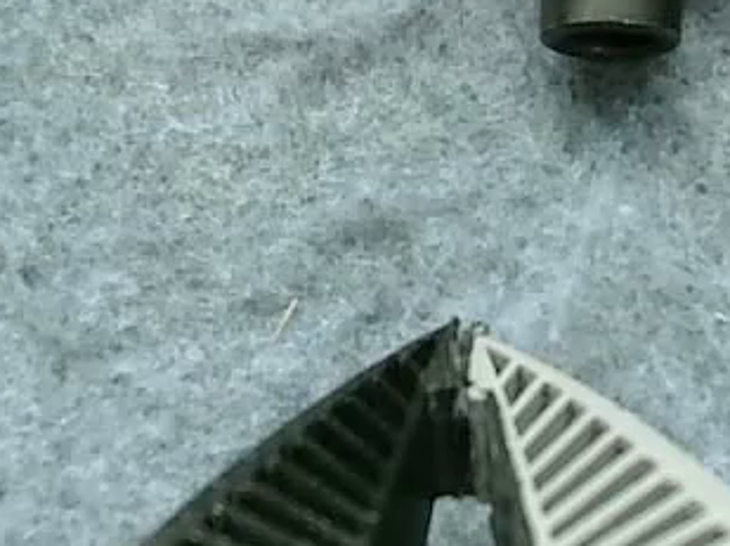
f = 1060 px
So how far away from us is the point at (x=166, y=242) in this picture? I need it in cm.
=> 15.4
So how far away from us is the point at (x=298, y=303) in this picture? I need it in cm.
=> 14.8
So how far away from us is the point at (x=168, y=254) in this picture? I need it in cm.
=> 15.3
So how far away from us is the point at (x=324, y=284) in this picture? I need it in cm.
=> 14.7
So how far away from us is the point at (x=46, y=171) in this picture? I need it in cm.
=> 15.9
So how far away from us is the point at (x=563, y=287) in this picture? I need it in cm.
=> 13.8
